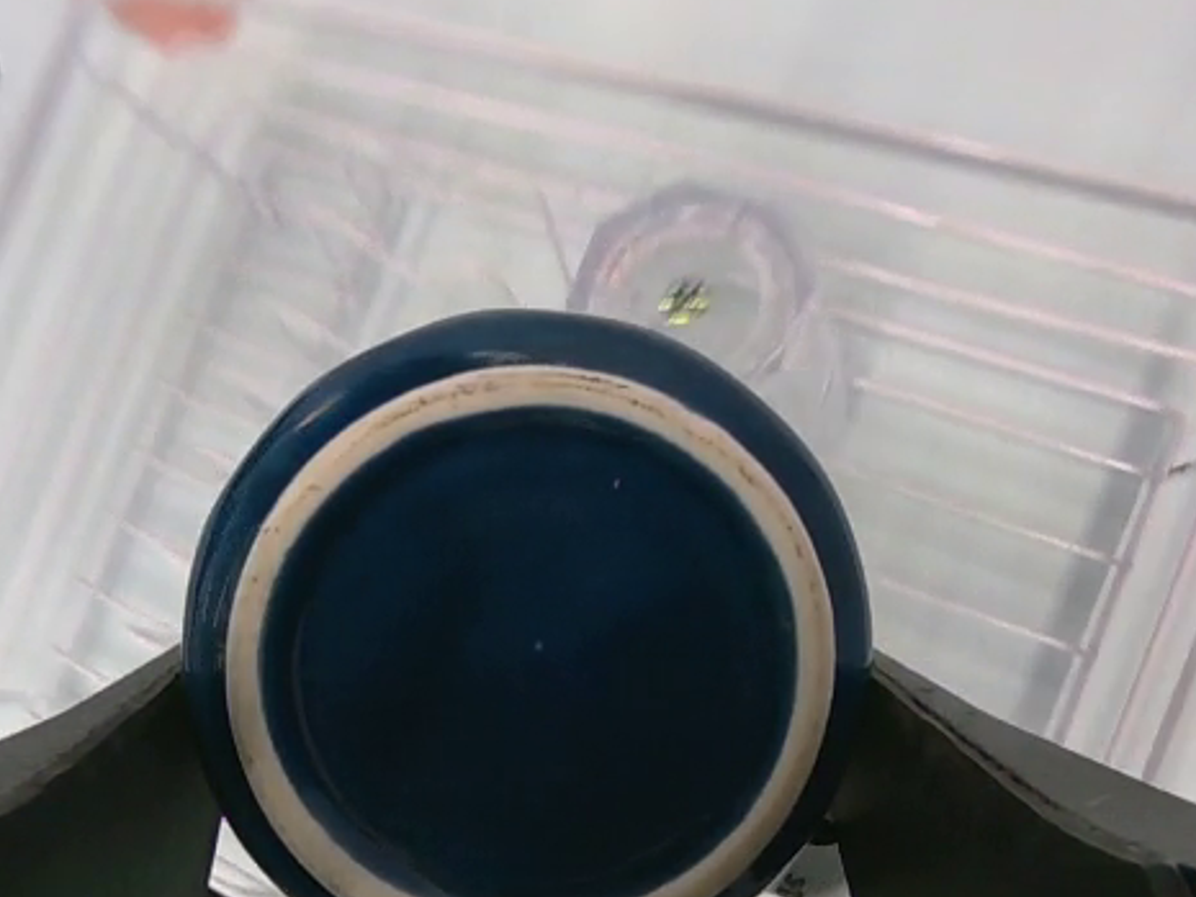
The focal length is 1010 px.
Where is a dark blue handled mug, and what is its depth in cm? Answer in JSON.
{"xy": [528, 648], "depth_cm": 11.7}
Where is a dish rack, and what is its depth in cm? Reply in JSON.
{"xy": [1035, 366], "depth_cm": 33.8}
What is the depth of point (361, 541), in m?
0.114
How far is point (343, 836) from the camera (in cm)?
11.7
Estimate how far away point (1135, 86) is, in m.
0.341
